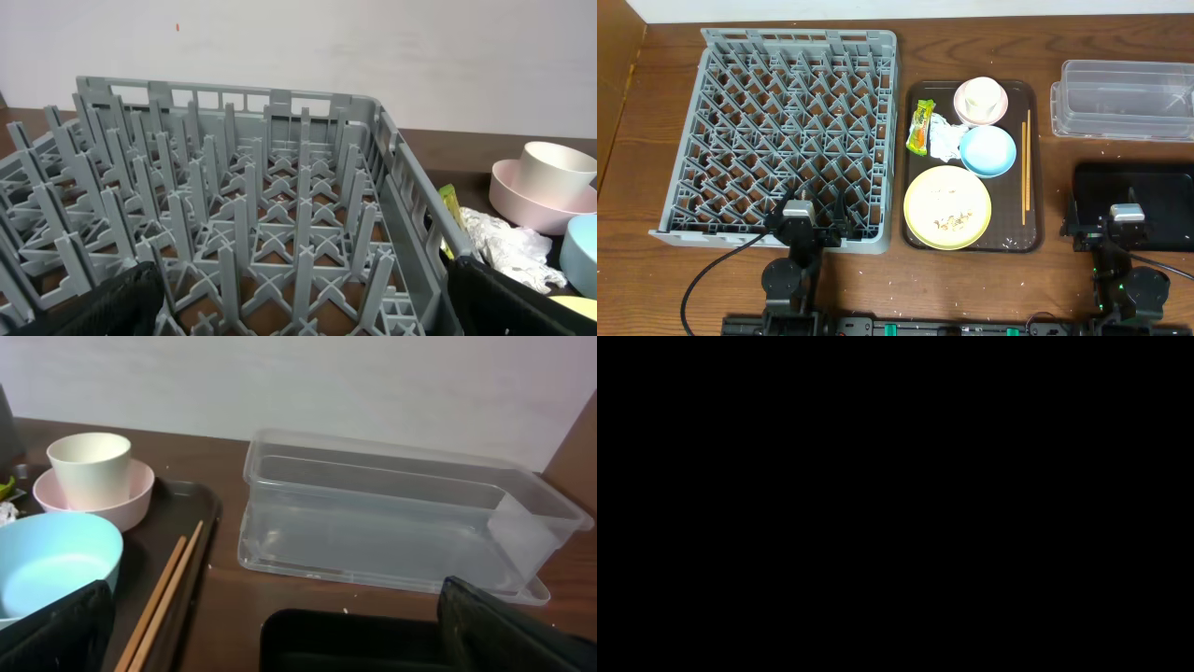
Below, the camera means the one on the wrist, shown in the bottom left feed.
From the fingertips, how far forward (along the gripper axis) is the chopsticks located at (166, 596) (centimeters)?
15.3 centimeters from the fingertips.

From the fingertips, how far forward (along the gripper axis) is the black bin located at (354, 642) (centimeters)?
11.2 centimeters from the fingertips.

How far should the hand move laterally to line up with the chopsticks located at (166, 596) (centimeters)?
It comes to 9.3 centimeters left.

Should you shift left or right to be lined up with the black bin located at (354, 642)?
Right, I think.

